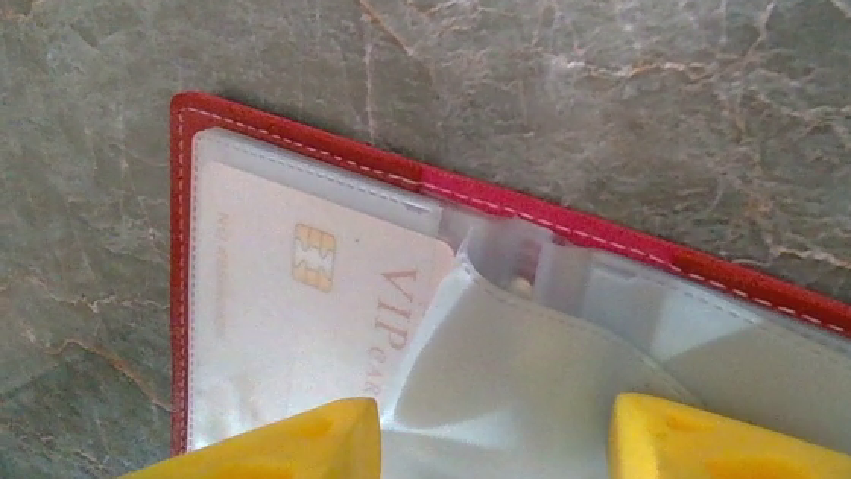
Moving straight along its axis, the tool tip reaches the level of the pale credit card after 19 mm.
For a straight-on approach to the pale credit card, shift the end effector 32 mm left and 11 mm up.
